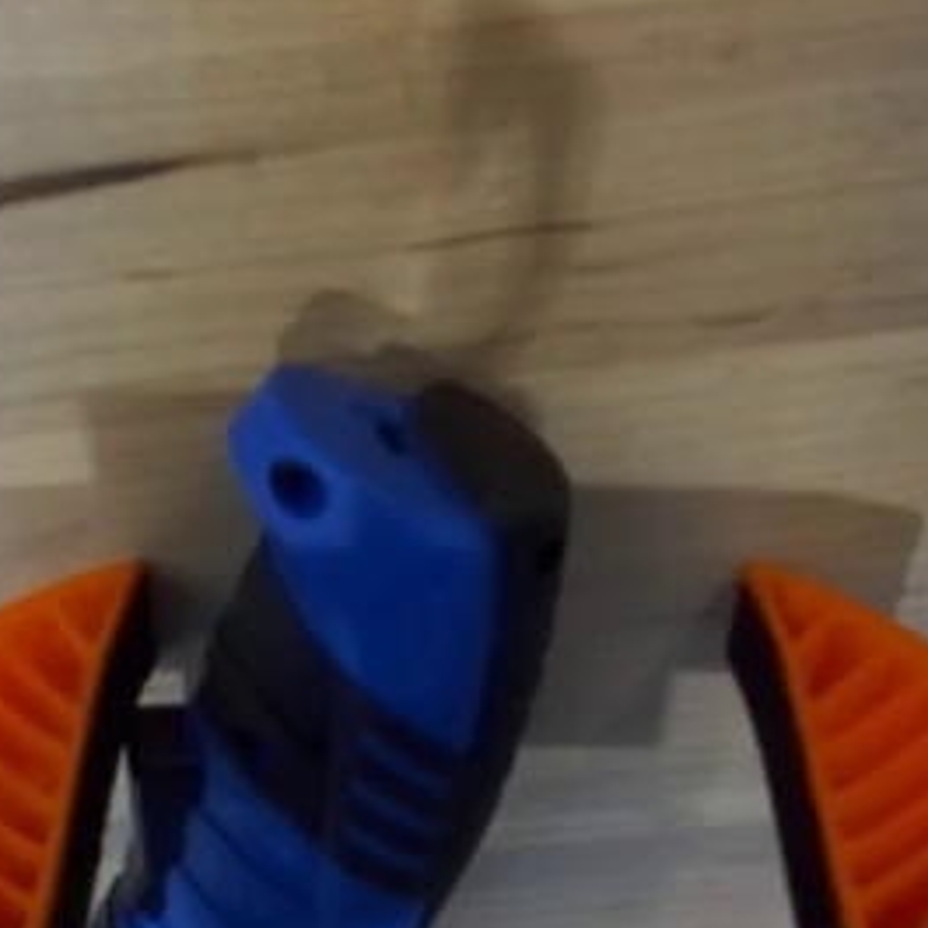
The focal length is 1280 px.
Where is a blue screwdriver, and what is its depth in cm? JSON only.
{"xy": [341, 716], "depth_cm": 16.3}
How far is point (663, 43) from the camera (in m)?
0.15
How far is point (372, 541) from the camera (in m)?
0.15
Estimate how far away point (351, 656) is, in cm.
15.8
